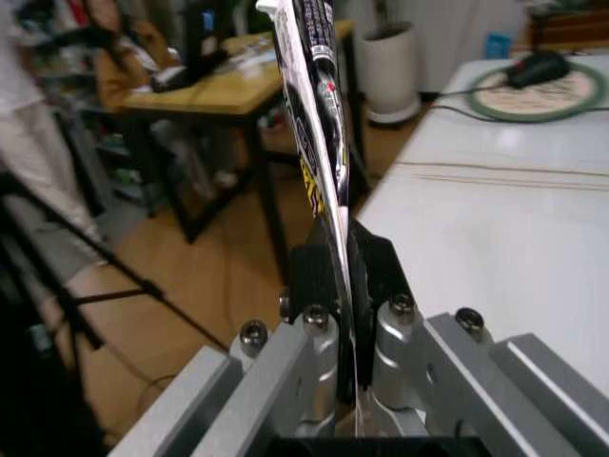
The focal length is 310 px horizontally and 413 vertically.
Q: From the camera, how far is the spot at (x=124, y=170)? Measure in feet. Leave out the unit.
A: 8.1
Q: From this vantage point, how far off is the spot at (x=221, y=220)? Measure in feet. Leave out the unit.
A: 6.8
Q: What is the depth value of the spot at (x=206, y=32)? Measure in feet. Leave out the unit.
A: 4.6
Q: Kindly provide the distance between the spot at (x=206, y=32) and the spot at (x=393, y=93). Measure in feet. Leave out the unit.
A: 4.3
Q: Please compare the spot at (x=103, y=403) and the spot at (x=393, y=93) and say which is nearer to the camera.
A: spot at (x=103, y=403)
Q: Let me know the depth of the spot at (x=64, y=194). Measure in feet. Leave out the unit.
A: 6.4
